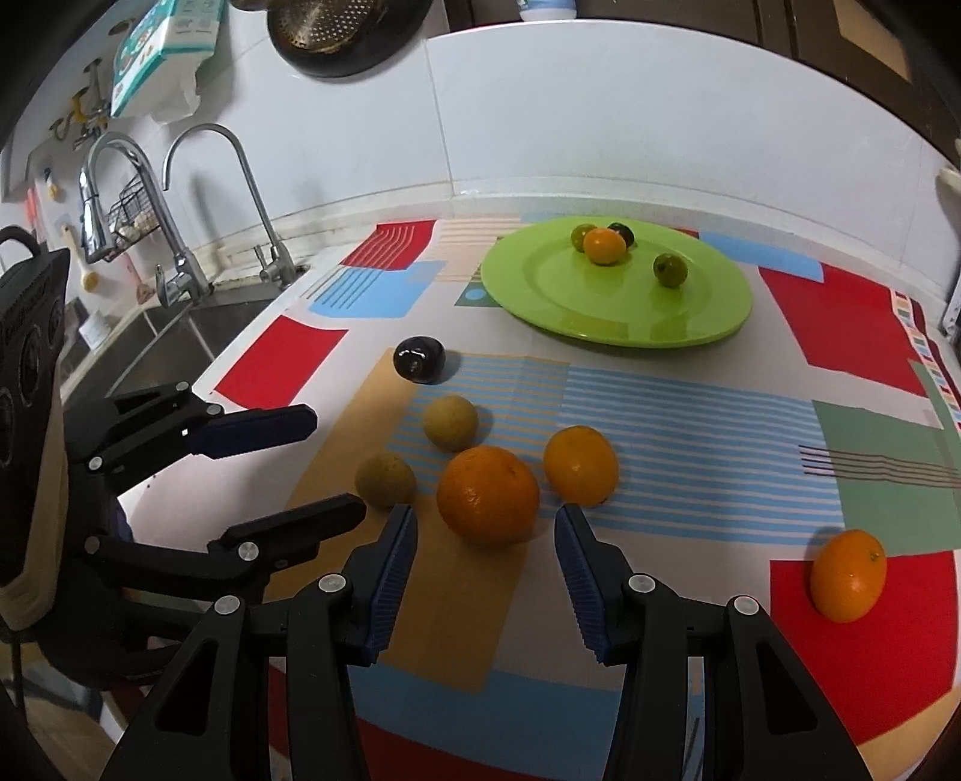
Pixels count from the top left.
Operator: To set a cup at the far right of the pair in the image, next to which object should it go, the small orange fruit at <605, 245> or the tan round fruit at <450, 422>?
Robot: The small orange fruit
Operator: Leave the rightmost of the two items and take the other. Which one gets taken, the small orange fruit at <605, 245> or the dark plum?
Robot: The dark plum
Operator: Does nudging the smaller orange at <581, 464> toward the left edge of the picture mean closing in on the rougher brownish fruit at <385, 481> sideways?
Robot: Yes
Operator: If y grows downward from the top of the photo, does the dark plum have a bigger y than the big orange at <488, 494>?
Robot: No
